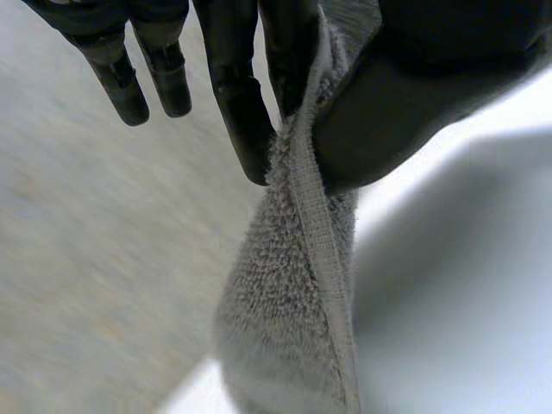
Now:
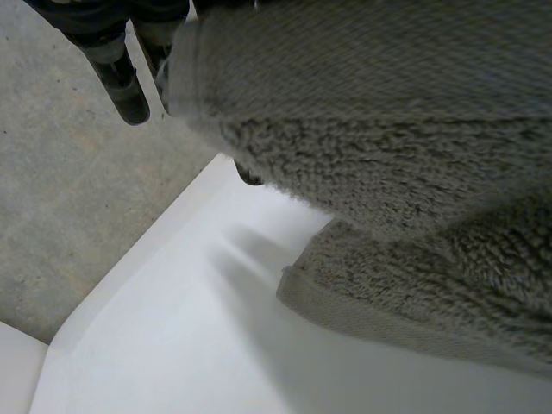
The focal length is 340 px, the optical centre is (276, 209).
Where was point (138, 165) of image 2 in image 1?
[154, 354]
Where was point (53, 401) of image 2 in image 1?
out of view
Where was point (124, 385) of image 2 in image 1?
out of view
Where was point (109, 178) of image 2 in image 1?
[127, 368]
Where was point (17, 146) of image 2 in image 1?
[53, 343]
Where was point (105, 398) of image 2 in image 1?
out of view
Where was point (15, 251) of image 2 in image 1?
out of view
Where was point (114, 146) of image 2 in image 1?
[136, 337]
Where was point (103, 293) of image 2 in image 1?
out of view
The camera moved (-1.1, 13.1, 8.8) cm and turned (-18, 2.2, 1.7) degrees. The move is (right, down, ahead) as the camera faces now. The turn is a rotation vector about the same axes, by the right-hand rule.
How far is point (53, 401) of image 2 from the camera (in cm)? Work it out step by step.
In image 1: out of view, so can't triangulate
Depth ≈ 33.6 cm
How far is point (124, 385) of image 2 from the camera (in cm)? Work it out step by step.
In image 1: out of view, so can't triangulate
Depth ≈ 27.2 cm
